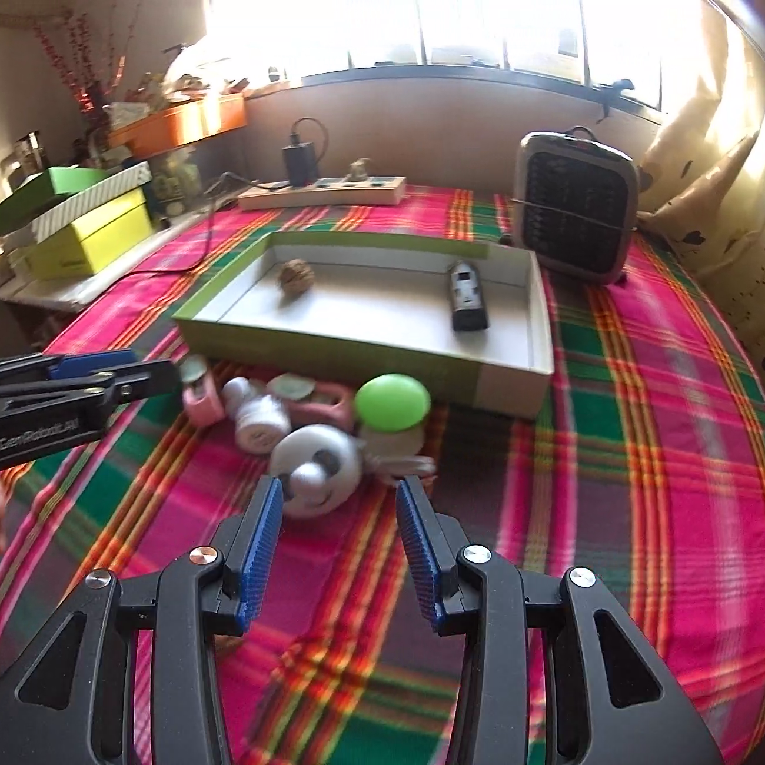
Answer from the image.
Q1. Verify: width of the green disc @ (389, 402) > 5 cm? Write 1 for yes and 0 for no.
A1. 0

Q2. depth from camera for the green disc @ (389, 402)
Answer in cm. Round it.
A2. 16 cm

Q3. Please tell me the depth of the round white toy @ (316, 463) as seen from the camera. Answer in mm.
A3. 154 mm

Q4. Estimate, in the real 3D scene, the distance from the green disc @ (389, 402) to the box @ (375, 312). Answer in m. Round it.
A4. 0.12 m

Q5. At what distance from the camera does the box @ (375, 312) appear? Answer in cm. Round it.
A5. 26 cm

